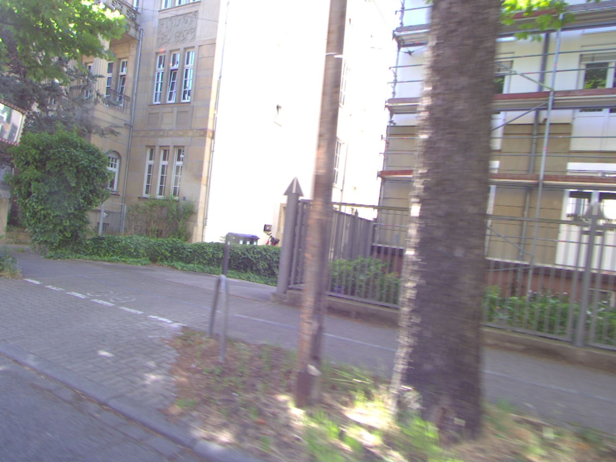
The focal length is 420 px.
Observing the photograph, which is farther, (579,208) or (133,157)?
(133,157)

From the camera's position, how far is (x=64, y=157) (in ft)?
35.5

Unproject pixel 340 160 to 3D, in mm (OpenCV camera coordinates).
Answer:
(277, -584, 3648)

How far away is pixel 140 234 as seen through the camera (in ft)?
52.5

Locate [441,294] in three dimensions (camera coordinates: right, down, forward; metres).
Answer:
(0.94, 0.43, 3.02)

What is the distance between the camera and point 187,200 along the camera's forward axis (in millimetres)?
17159

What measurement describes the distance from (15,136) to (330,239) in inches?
315

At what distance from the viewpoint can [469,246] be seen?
3020mm

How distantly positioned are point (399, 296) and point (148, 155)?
47.7 feet

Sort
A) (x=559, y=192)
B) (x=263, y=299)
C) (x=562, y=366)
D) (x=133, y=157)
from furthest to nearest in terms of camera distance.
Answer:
1. (x=133, y=157)
2. (x=559, y=192)
3. (x=263, y=299)
4. (x=562, y=366)

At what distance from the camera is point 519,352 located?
646cm

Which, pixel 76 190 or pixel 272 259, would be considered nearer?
pixel 76 190

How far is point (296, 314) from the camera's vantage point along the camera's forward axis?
742 centimetres

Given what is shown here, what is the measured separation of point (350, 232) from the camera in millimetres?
11633

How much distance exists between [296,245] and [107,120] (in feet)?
43.8

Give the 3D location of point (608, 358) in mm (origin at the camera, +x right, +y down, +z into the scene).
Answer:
(4150, 1696, 6024)

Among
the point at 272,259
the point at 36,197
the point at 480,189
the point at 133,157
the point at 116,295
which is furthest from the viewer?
the point at 133,157

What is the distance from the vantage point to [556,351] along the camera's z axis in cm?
628

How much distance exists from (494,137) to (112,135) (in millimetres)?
18170

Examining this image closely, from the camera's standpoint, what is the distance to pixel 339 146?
141 inches

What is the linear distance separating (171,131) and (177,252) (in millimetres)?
6685

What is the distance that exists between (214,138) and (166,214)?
359 centimetres
